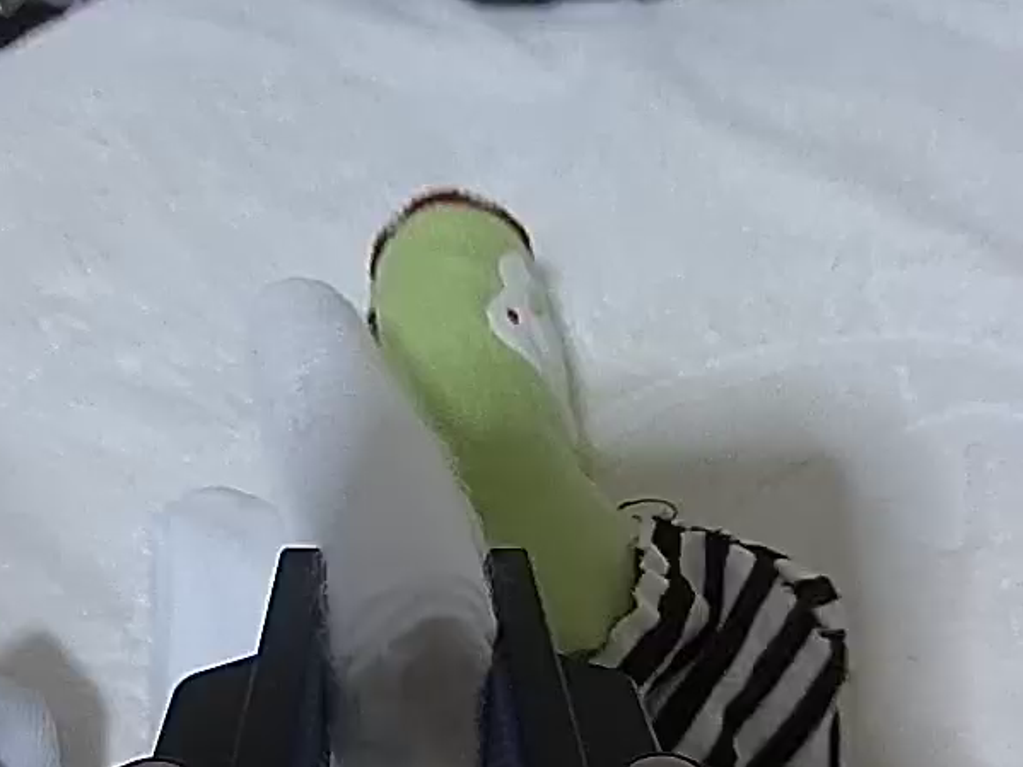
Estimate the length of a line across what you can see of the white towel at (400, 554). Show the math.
Actual size ~ 1.7 cm
Opposite edges: (326, 571), (479, 537)
Size in pixels = sqrt((479 - 326)**2 + (571 - 537)**2) = 157 px
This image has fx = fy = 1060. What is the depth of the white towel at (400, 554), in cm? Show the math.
Depth = focal length * actual size / size in pixels = 1060 * 1.7 / 157 = 11.5 cm
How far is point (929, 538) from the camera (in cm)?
21.8
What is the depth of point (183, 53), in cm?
37.1
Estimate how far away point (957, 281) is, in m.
0.27
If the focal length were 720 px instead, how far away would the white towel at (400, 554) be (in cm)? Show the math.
Depth = focal length * actual size / size in pixels = 720 * 1.7 / 157 = 7.8 cm
